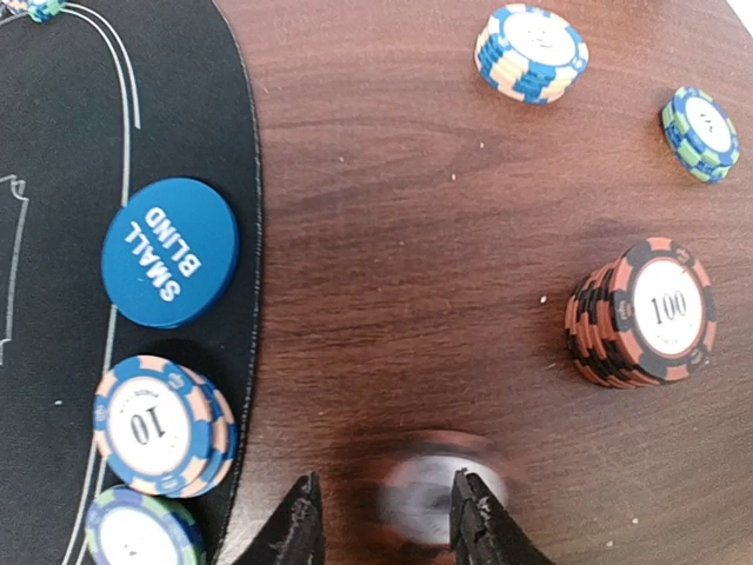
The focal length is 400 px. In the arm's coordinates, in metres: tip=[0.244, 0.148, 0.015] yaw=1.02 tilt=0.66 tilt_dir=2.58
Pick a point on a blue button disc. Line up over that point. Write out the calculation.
Blue button disc: pixel (171, 244)
Going straight down, the gripper lands at: (388, 482)
Gap right in the picture ≈ -0.064 m
Gap up in the picture ≈ 0.068 m
Picture right, in the arm's axes = (cos(yaw), sin(yaw)) = (cos(1.02), sin(1.02)) = (0.523, 0.852)
Picture up, in the arm's axes = (-sin(yaw), cos(yaw)) = (-0.852, 0.523)
Move = gap right × picture right + gap up × picture up = -0.064 × (0.523, 0.852) + 0.068 × (-0.852, 0.523) = (-0.091, -0.019) m
Target = tip + move = (0.244, 0.148) + (-0.091, -0.019) = (0.153, 0.129) m
Length of the move = √((-0.091)² + (-0.019)²) = 0.093 m
Lined up before moving (within 0.02 m)? 0.093 ≥ 0.02, so no
